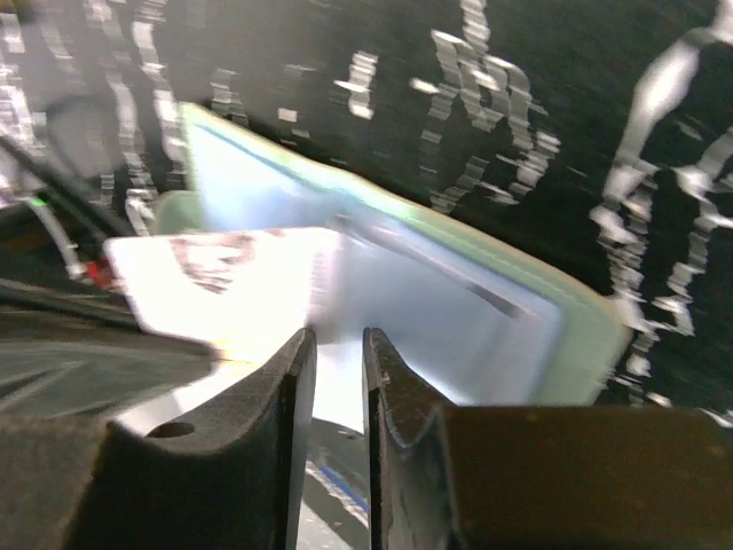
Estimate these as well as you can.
Query: Work out how far the spot at (x=629, y=480) is from the camera's viewpoint. In centimetres, please. No need to be exact.
Result: 3
Query: Determine the distance from the spot at (x=703, y=273) to the spot at (x=93, y=210). In centimetres, please. No need to be exact.
Result: 32
Query: Give the depth of the spot at (x=703, y=273) relative to the camera. In centimetres, please. No need to be exact.
Result: 10
Query: Let me know the depth of the spot at (x=564, y=175). In centimetres, please. No need to be exact.
Result: 10
Query: Which has the lower depth value, the spot at (x=273, y=422) or the spot at (x=38, y=284)?
Result: spot at (x=273, y=422)
Query: Does the spot at (x=93, y=210) lie farther from the camera than the spot at (x=415, y=55)?
Result: Yes
Query: What distance separates the spot at (x=415, y=55) from the spot at (x=273, y=422), in centimetres? No need to be exact.
Result: 9
